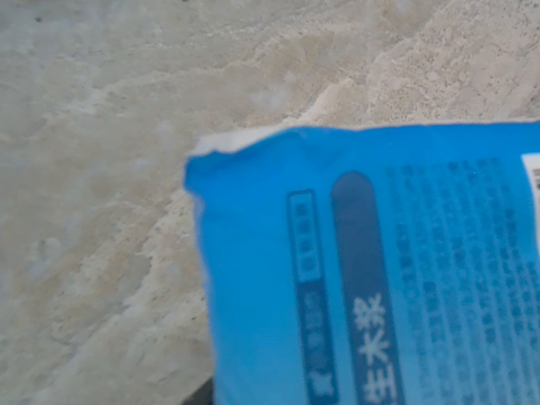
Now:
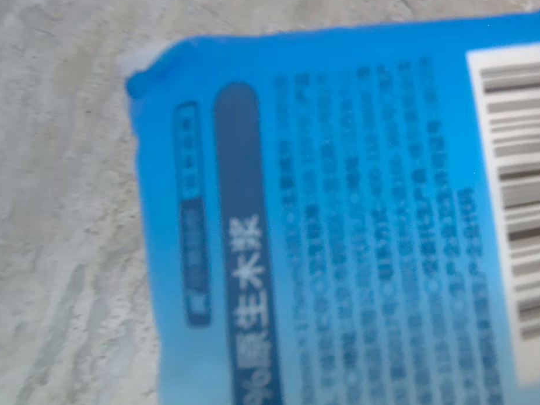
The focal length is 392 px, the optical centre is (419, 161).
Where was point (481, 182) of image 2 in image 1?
moved
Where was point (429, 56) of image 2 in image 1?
moved
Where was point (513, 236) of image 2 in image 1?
moved
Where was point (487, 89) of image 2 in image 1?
moved
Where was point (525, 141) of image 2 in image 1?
moved
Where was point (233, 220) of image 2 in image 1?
moved
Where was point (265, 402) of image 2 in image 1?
moved
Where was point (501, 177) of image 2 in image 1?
moved
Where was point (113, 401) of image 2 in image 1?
out of view
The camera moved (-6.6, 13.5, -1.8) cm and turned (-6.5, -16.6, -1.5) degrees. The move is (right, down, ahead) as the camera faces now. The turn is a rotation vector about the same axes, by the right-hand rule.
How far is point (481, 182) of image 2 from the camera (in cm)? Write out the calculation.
Match in image 1: it moved, so can't triangulate
Estimated depth ~ 5.7 cm
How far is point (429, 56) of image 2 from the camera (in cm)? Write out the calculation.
Match in image 1: it moved, so can't triangulate
Estimated depth ~ 5.9 cm
